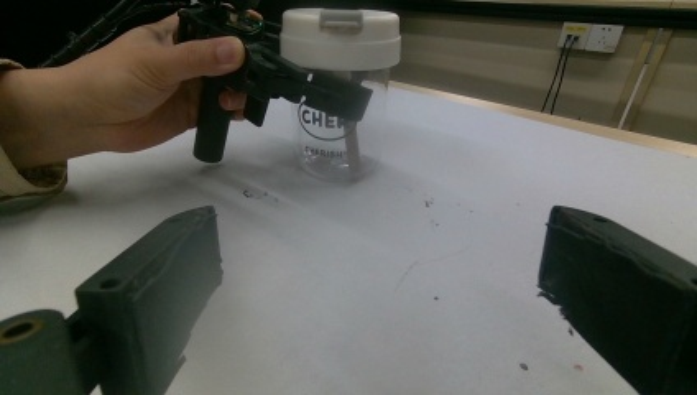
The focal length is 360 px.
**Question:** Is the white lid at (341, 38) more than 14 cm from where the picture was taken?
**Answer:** yes

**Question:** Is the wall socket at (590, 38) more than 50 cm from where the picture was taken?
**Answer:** yes

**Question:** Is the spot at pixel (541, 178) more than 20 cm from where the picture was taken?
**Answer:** yes

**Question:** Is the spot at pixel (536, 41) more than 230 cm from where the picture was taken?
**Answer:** no

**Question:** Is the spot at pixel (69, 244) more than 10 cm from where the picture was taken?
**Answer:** yes

